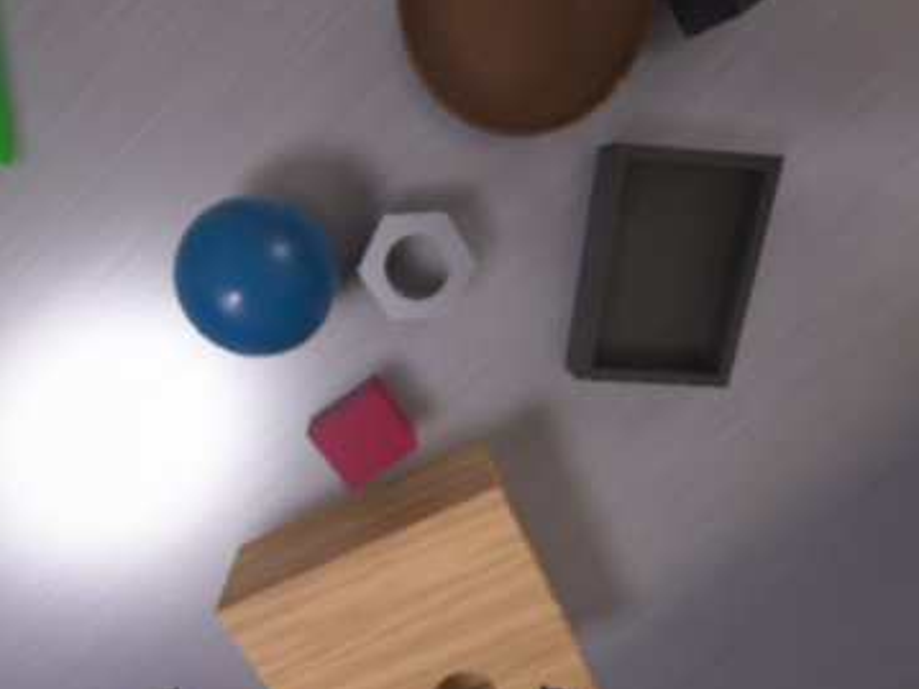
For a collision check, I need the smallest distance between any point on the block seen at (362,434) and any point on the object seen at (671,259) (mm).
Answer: 69 mm.
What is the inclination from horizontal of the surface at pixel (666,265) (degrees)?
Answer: 0 degrees.
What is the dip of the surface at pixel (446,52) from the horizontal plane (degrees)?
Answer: 29 degrees.
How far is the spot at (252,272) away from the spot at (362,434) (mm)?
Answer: 85 mm.
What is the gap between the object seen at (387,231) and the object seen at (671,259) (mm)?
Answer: 46 mm.
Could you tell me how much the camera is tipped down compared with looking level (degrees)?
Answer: 74 degrees.
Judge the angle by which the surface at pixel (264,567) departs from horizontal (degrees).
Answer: 90 degrees.
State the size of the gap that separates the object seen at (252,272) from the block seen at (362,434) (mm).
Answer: 32 mm.
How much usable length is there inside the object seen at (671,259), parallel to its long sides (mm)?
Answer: 78 mm.
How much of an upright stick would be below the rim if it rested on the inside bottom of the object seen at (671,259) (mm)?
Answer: 13 mm.
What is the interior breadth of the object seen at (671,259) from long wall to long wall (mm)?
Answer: 53 mm.
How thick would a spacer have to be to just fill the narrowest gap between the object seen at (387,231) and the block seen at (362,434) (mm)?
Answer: 28 mm.
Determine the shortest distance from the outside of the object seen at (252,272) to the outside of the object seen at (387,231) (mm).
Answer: 8 mm.
